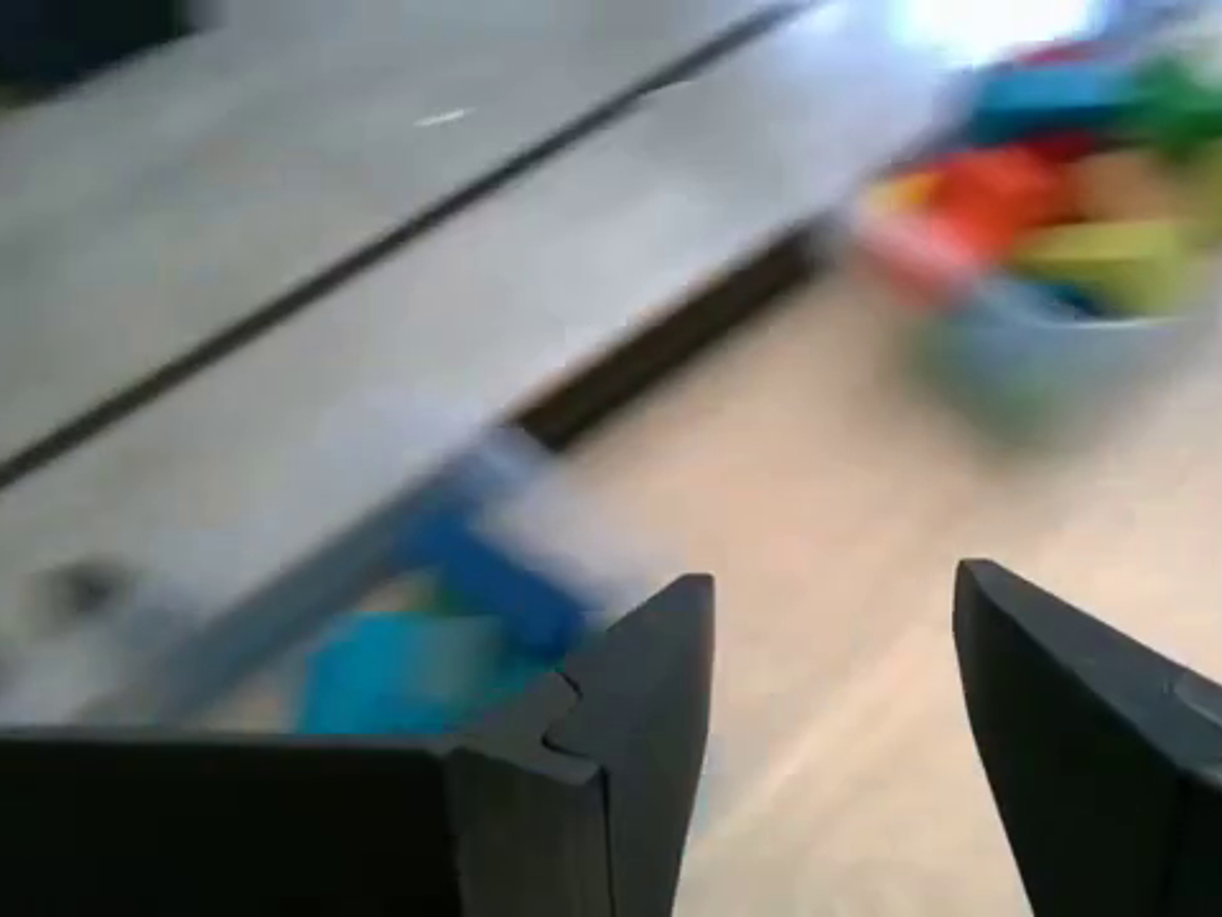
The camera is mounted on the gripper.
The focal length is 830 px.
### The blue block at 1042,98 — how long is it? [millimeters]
Roughly 63 mm.

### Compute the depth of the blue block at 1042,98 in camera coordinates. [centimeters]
30.8 cm, roughly.

